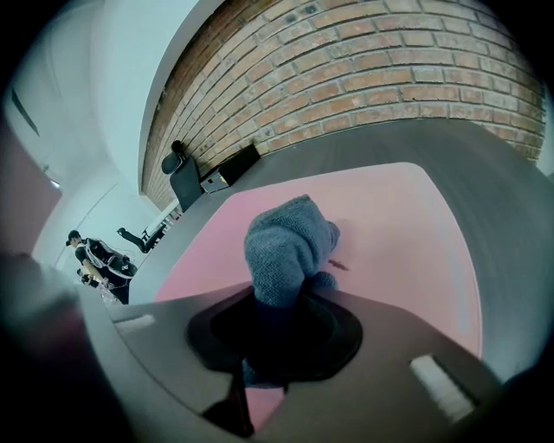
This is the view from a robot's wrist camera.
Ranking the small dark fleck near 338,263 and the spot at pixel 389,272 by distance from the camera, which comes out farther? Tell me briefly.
Farther: the small dark fleck near 338,263

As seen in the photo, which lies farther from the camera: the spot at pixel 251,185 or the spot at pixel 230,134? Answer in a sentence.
The more distant is the spot at pixel 230,134.

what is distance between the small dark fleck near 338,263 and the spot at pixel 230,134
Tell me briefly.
About 73 centimeters apart.

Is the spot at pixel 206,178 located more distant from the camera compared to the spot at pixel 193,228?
yes

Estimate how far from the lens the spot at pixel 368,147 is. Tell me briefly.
Roughly 24 centimeters from the viewpoint.

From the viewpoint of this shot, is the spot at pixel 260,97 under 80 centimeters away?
yes

